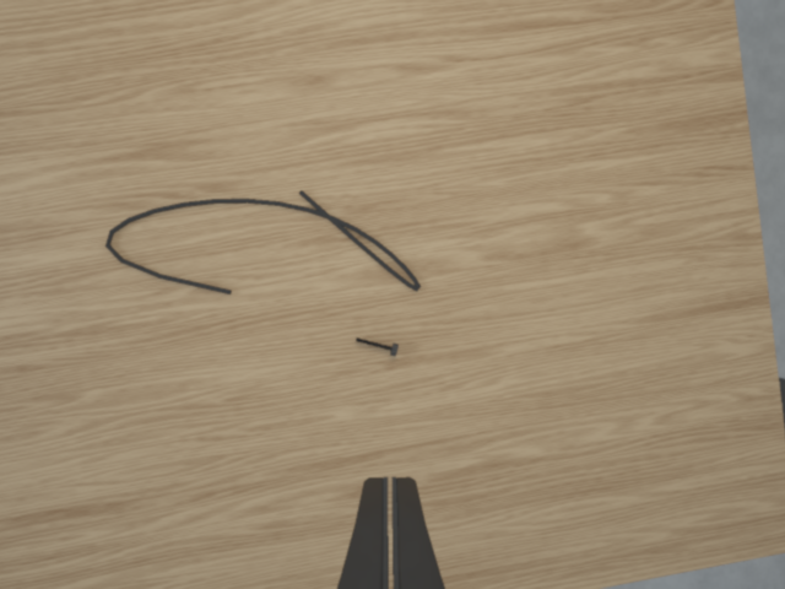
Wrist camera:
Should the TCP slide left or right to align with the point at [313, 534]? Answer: left
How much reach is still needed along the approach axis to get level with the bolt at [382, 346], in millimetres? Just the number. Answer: 208
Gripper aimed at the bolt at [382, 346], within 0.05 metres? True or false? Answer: false
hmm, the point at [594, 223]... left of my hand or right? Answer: right
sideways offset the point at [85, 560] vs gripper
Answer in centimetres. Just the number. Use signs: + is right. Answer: -22
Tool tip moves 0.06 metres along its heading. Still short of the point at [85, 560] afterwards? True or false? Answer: true
